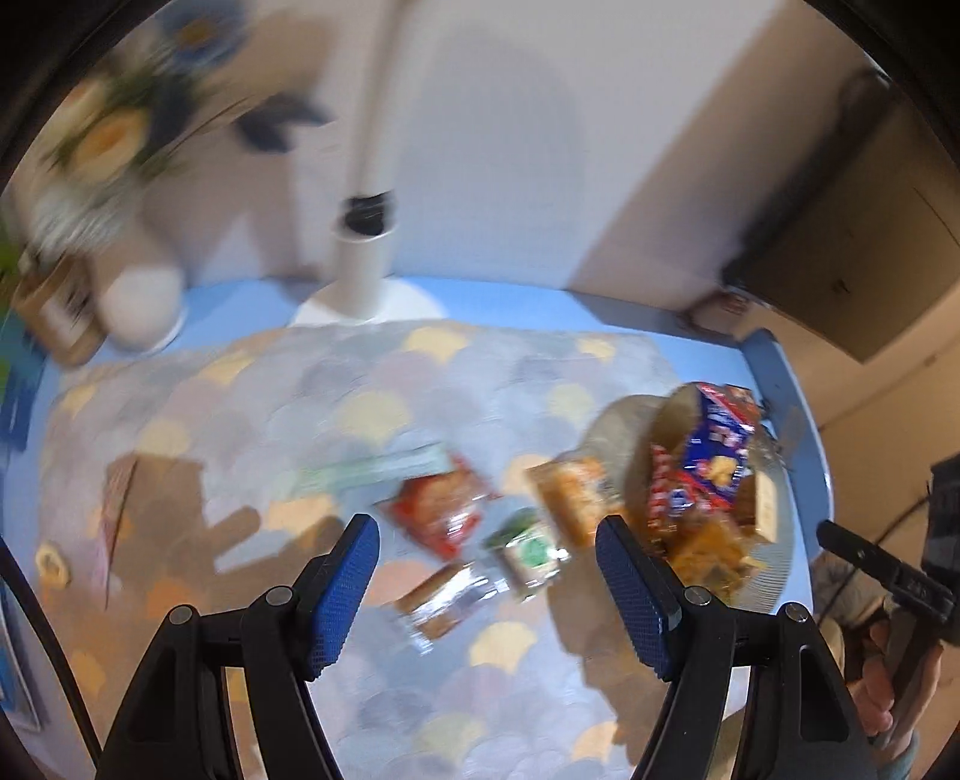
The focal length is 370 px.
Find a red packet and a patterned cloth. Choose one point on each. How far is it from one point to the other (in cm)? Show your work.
Red packet: pixel (441, 510), depth: about 26.3 cm
Patterned cloth: pixel (372, 396), depth: about 29.1 cm
Offset in the image plane: about 10.3 cm
Depth offset = 29.1 - 26.3 = 2.8 cm
Total distance = sqrt(offset in the image plane^2 + depth offset^2) = sqrt(10.3^2 + 2.8^2) = 10.7 cm
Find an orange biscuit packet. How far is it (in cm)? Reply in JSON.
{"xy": [570, 492], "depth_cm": 29.3}
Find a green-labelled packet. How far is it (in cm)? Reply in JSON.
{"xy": [528, 549], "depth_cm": 27.7}
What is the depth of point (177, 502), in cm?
21.5
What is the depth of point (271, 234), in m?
0.29
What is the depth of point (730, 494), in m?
0.31
